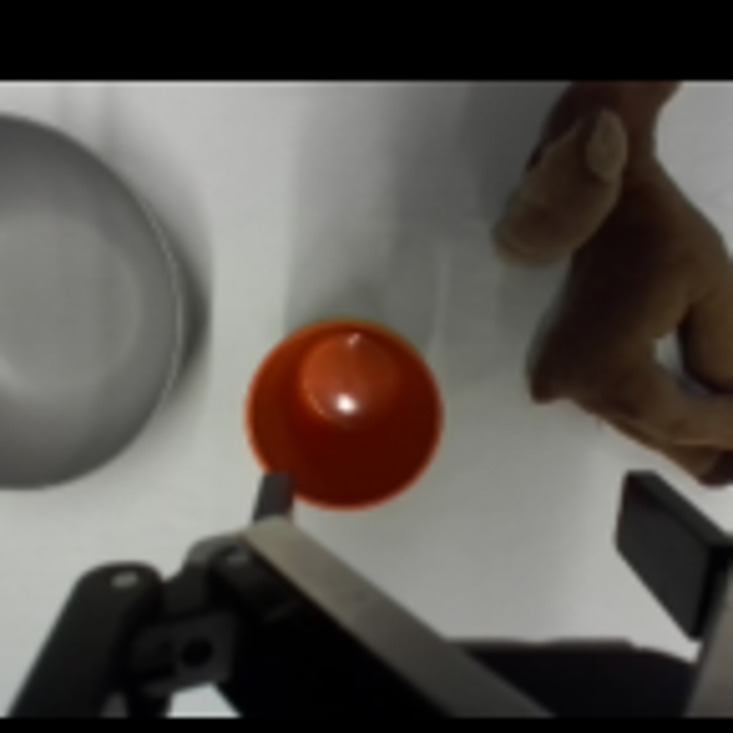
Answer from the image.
Q1. Find out if the orange cup is farther than 6 in from the camera
(Y/N)
If it isn't there, say "missing".
A1. Y

